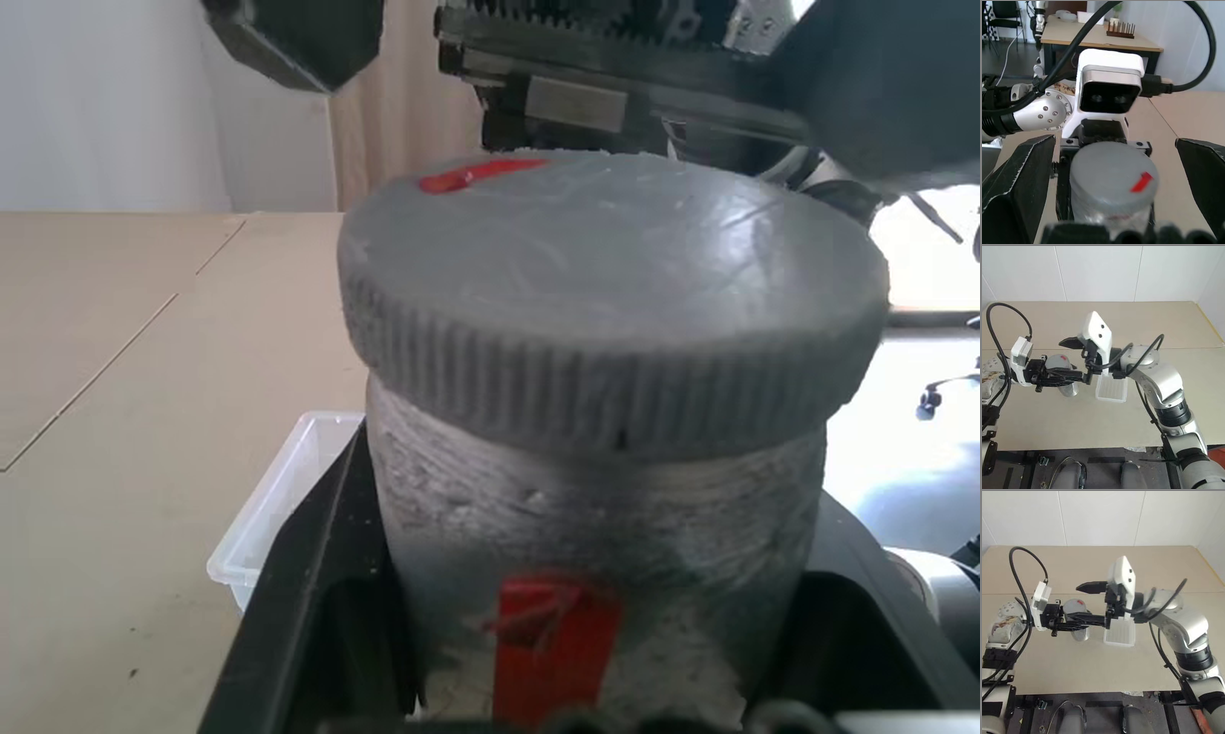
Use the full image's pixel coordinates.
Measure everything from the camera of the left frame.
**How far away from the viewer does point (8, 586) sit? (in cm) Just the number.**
23.9

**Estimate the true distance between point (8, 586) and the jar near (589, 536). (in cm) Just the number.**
28.2

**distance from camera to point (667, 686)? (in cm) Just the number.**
6.1

